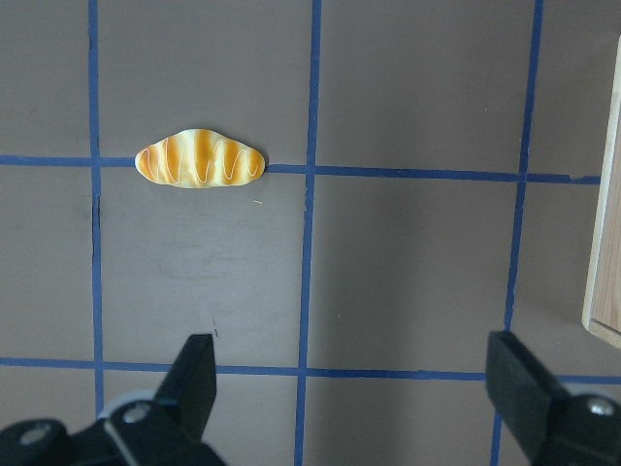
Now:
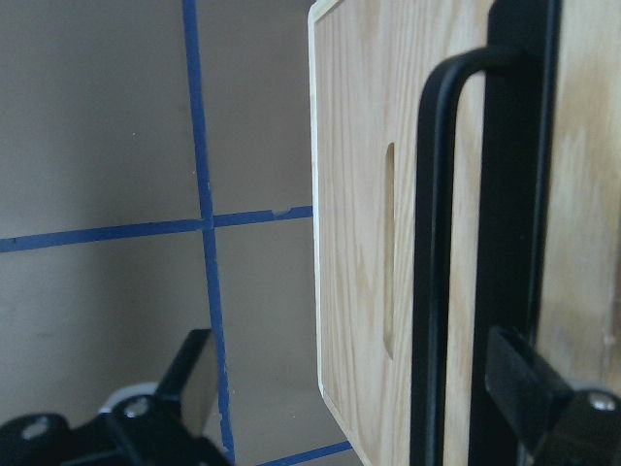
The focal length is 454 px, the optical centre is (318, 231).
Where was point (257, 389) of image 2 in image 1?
[534, 312]
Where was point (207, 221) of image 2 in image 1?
[522, 176]
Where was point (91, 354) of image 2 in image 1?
[429, 259]
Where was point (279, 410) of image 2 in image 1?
[548, 333]
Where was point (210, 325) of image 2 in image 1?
[510, 254]
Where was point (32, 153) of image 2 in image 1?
[423, 117]
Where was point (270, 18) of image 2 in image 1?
[591, 36]
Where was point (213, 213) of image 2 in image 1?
[528, 171]
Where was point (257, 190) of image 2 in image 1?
[561, 159]
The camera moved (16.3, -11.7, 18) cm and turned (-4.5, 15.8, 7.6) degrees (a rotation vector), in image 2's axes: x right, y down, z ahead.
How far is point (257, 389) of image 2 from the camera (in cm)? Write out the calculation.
Same point in image 1: (534, 312)
Lens distortion: small
Corrected for the turn = (534, 312) rotated by (4.5, -15.8, -7.6) degrees = (400, 252)
Disparity in x = 400 - 257 = 143 px
Pixels from centre = 400 - 318 = 82 px
Depth = (focal length · move right - pixels from centre · move ahead) / disparity = (454 · 16.3 - 82 · 18) / 143 = (7400.2 - 1476) / 143 = 5924.2 / 143 = 41.4 cm
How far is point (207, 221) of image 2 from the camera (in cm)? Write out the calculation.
Same point in image 1: (522, 176)
Lens distortion: small
Corrected for the turn = (522, 176) rotated by (4.5, -15.8, -7.6) degrees = (377, 128)
Disparity in x = 377 - 207 = 170 px
Pixels from centre = 377 - 318 = 59 px
Depth = (focal length · move right - pixels from centre · move ahead) / disparity = (454 · 16.3 - 59 · 18) / 170 = (7400.2 - 1062) / 170 = 6338.2 / 170 = 37.3 cm
